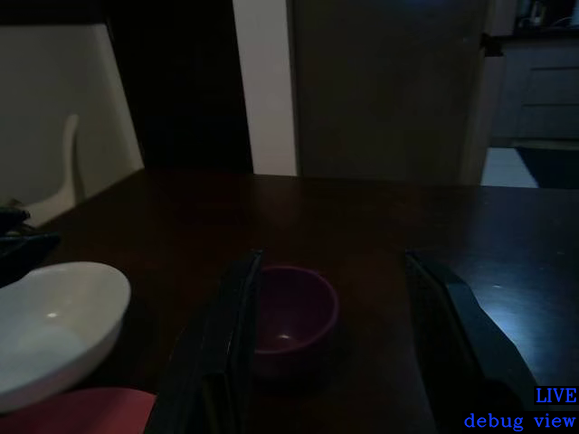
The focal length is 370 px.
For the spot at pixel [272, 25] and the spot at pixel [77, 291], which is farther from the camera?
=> spot at pixel [272, 25]
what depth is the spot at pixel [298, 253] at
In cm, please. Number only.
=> 44.7
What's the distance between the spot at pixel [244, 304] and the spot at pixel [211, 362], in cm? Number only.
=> 1.6
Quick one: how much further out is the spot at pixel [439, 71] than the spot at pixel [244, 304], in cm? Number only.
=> 74.5
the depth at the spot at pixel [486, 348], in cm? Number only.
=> 6.9
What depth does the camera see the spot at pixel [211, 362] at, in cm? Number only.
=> 6.6
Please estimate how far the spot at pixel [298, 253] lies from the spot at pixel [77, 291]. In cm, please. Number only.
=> 24.1
